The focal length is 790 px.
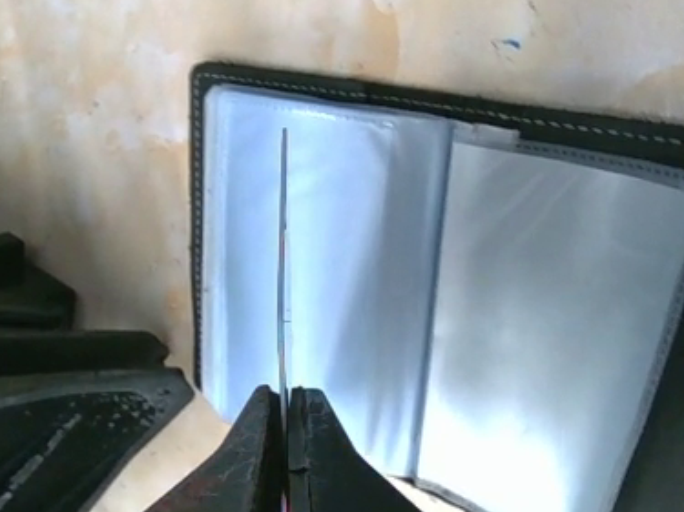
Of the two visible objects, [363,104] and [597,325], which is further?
[363,104]

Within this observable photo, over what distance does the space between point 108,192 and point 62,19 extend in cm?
5.9

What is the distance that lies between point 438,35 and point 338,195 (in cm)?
4.5

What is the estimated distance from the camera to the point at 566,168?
0.167 m

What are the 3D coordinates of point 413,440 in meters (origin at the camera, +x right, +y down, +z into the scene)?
(0.018, 0.048, 0.202)

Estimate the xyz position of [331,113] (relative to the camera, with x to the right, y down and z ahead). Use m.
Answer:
(-0.003, -0.035, 0.196)

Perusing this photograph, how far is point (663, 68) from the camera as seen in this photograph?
0.159 meters

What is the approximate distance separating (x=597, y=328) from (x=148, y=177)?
151mm

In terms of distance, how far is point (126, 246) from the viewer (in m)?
0.270

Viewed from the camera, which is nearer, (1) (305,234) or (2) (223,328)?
(1) (305,234)

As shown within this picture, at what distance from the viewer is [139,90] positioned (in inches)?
9.79

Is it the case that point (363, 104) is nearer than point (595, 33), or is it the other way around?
point (595, 33)

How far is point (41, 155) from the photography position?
28.7 centimetres

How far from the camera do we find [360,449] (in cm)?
21.2

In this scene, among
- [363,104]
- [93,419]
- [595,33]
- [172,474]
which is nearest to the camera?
[595,33]

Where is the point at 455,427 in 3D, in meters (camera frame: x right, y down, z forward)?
(0.028, 0.042, 0.194)

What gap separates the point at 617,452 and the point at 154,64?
6.73 inches

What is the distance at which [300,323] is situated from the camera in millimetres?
214

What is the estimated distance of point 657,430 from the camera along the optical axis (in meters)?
0.165

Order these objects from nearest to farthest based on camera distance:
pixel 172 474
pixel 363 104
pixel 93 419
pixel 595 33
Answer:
pixel 595 33
pixel 363 104
pixel 93 419
pixel 172 474

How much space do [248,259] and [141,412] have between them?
5.9cm

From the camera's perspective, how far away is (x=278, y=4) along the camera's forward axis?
0.690 ft

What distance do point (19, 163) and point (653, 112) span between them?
0.750 feet
